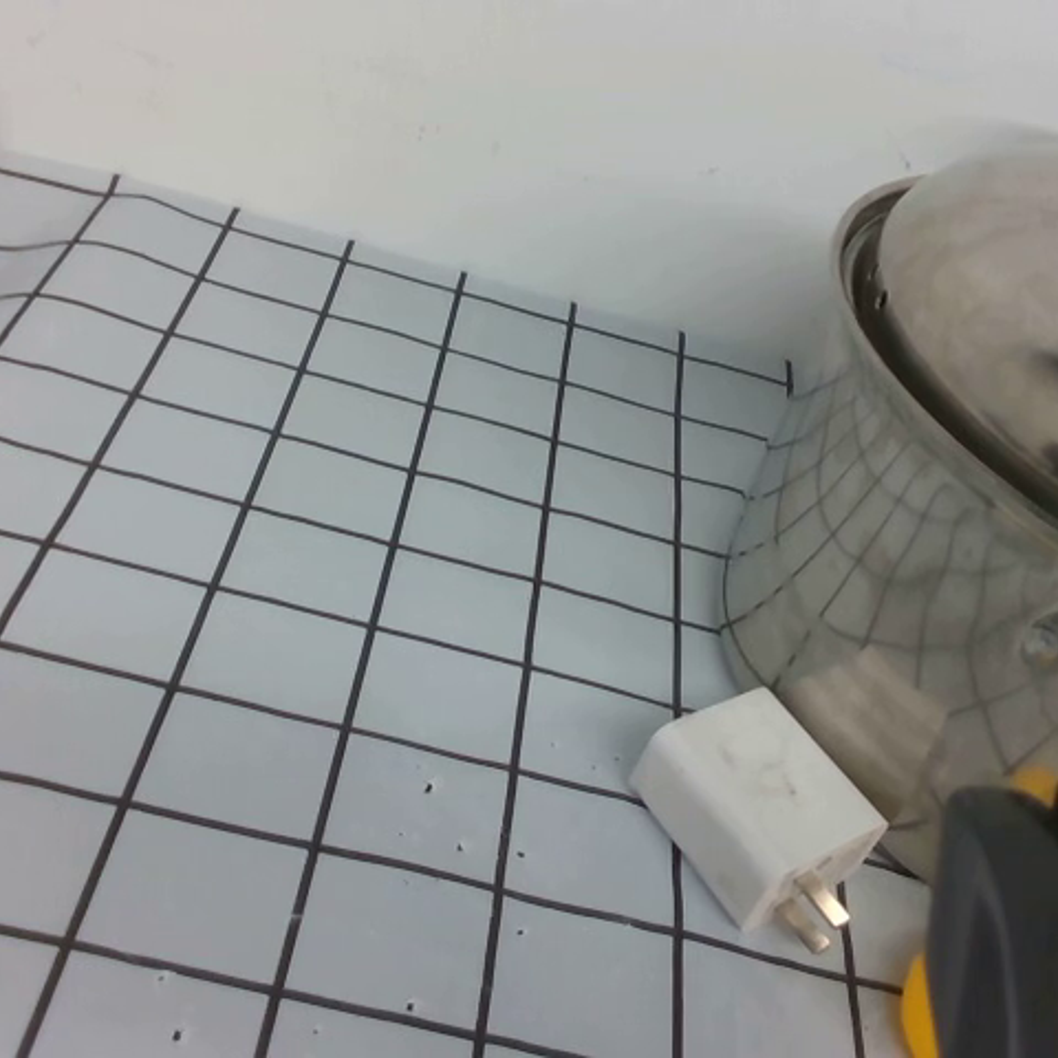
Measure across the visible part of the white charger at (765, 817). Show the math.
Physical size ≈ 5.0 cm
Edges: (701, 876), (829, 761)
Size in the image = √((829 − 701)² + (876 − 761)²) = 172 px
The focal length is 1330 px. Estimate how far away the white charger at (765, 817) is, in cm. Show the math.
Distance from the camera = focal length × physical size / size in the image = 1330 × 5.0 / 172 = 38.7 cm
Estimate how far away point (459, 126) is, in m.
0.557
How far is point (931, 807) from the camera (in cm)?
38.5
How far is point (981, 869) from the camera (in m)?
0.098
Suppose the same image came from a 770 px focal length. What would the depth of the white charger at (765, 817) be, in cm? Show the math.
Distance from the camera = focal length × physical size / size in the image = 770 × 5.0 / 172 = 22.4 cm
